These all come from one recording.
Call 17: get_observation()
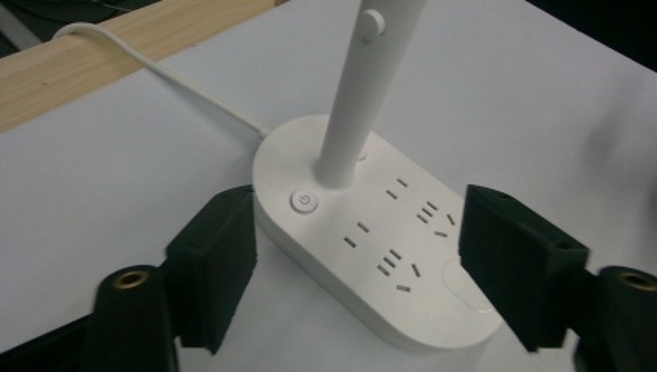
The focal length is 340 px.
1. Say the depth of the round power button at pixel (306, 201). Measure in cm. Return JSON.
{"value_cm": 20.0}
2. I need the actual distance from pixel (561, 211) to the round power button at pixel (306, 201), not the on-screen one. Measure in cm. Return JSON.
{"value_cm": 21.7}
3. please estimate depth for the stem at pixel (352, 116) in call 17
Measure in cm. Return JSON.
{"value_cm": 15.7}
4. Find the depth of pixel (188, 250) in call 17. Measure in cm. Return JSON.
{"value_cm": 6.6}
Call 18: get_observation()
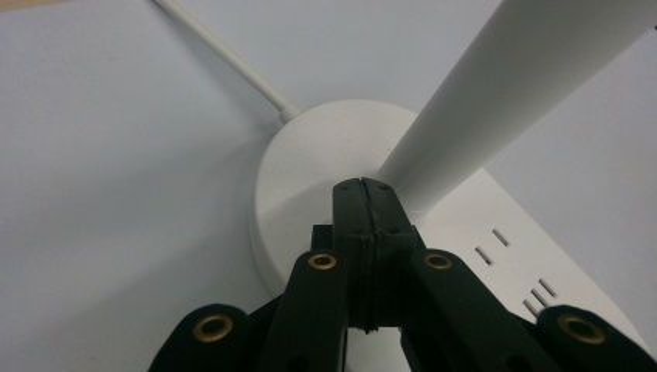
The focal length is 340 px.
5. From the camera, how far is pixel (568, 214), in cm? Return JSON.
{"value_cm": 19.1}
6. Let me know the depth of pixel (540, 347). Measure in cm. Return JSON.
{"value_cm": 4.9}
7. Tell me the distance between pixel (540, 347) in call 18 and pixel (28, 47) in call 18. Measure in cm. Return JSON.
{"value_cm": 21.3}
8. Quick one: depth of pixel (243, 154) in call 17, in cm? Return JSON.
{"value_cm": 24.7}
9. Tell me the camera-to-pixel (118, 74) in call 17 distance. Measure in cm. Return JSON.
{"value_cm": 28.4}
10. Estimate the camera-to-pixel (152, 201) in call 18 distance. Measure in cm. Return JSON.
{"value_cm": 13.3}
